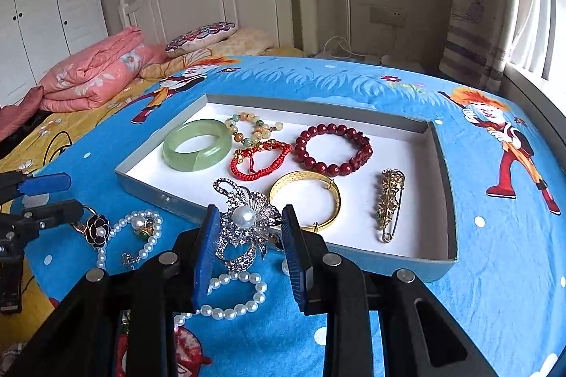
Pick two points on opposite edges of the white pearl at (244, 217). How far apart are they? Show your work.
Real span ≈ 1.2 cm
Edge pixels: (235, 208), (253, 225)
Apparent span = sqrt((253 - 235)^2 + (225 - 208)^2) = 25 px
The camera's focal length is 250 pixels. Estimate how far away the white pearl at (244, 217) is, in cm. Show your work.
Depth = focal length * real span / apparent span = 250 * 1.2 / 25 = 12.0 cm
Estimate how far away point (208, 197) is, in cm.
21.4
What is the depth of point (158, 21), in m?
1.47
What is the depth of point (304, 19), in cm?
103.7
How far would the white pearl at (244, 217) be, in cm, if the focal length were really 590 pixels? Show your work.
Depth = focal length * real span / apparent span = 590 * 1.2 / 25 = 28.3 cm
